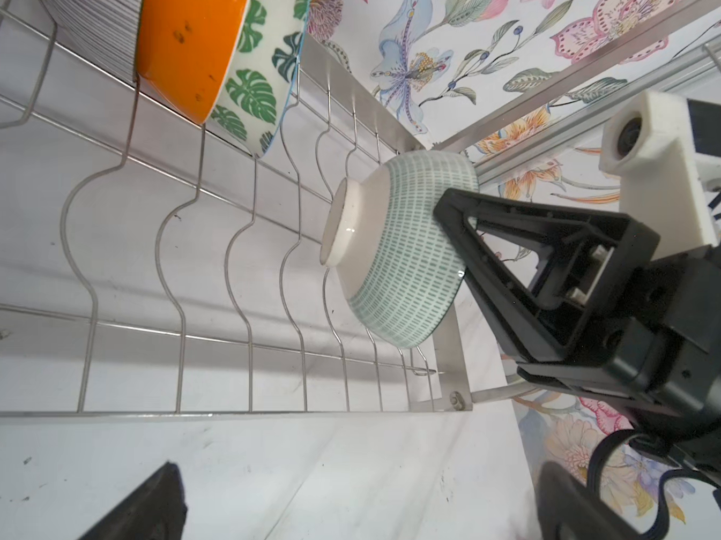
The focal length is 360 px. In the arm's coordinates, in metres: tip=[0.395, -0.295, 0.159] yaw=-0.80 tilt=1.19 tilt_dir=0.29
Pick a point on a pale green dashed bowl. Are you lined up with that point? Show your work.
Pale green dashed bowl: pixel (403, 257)
Where the gripper would land if lowered straight down: (131, 493)
Gap right in the picture ≈ 0.045 m
Gap up in the picture ≈ 0.091 m
Picture right, in the arm's axes = (cos(yaw), sin(yaw)) = (cos(-0.80), sin(-0.80)) = (0.697, -0.717)
Picture up, in the arm's axes = (-sin(yaw), cos(yaw)) = (0.717, 0.697)
Move = gap right × picture right + gap up × picture up = 0.045 × (0.697, -0.717) + 0.091 × (0.717, 0.697) = (0.097, 0.031) m
Target = tip + move = (0.395, -0.295) + (0.097, 0.031) = (0.492, -0.264) m
Distance to move = √(0.097² + 0.031²) = 0.102 m
Lined up (within 0.02 m)? 0.102 ≥ 0.02, so no
